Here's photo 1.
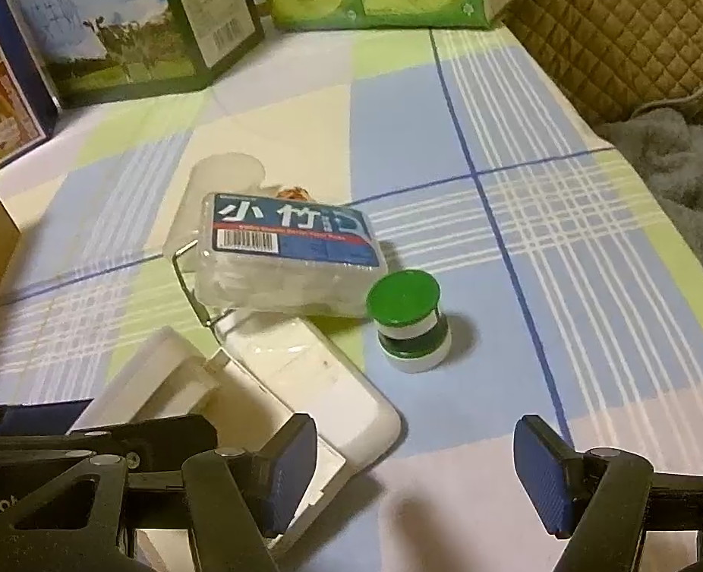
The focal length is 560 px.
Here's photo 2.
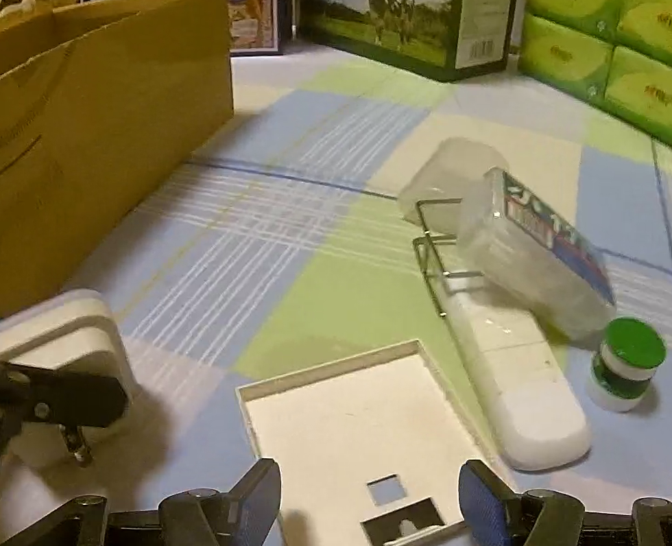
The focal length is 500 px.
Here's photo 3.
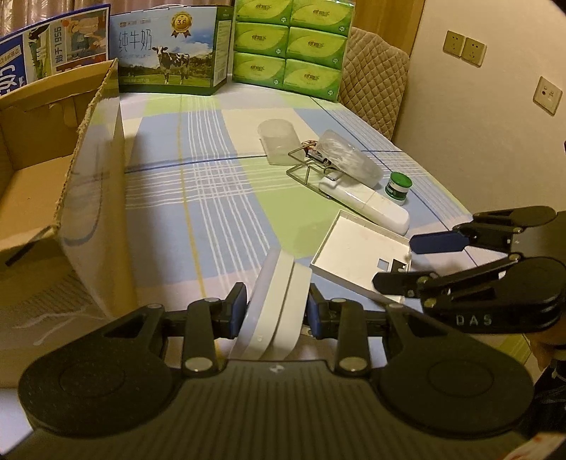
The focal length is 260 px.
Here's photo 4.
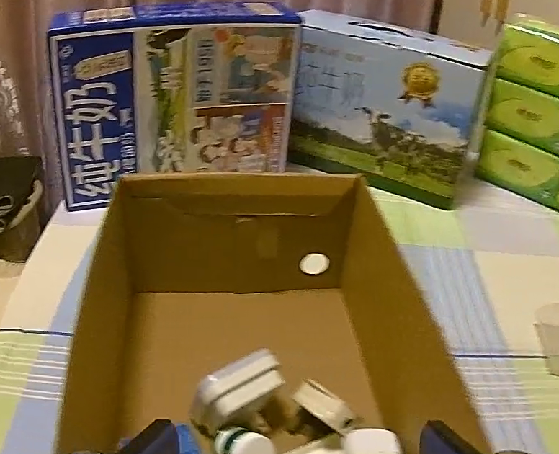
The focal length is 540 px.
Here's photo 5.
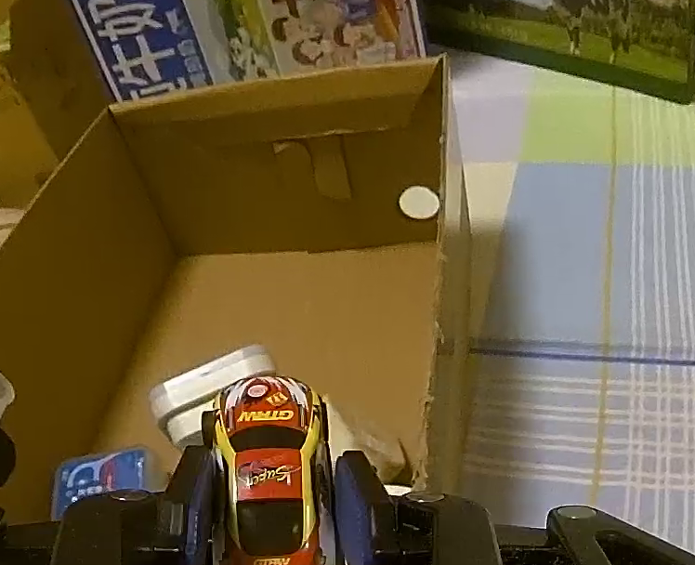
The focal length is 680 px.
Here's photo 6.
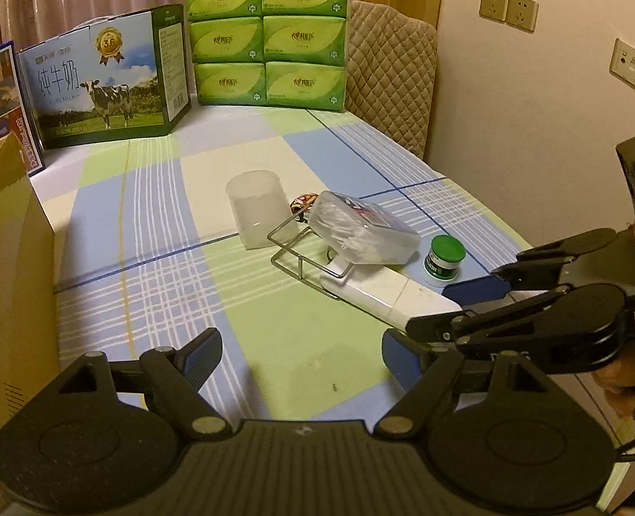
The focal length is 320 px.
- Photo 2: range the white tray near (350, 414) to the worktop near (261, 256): 0.122 meters.
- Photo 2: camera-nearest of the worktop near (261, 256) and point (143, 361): Point (143, 361).
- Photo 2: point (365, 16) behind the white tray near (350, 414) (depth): 0.367 meters.
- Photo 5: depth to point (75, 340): 0.367 meters.
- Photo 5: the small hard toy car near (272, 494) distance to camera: 0.123 meters.
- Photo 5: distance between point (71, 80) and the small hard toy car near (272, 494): 1.246 meters.
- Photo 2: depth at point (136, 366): 0.231 meters.
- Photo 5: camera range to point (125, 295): 0.422 meters.
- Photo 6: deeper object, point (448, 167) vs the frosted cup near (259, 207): Point (448, 167).
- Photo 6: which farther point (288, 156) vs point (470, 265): Point (288, 156).
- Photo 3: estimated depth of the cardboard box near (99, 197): 0.122 meters.
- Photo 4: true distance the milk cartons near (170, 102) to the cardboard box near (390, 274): 0.334 meters.
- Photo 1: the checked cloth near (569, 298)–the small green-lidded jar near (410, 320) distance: 0.081 meters.
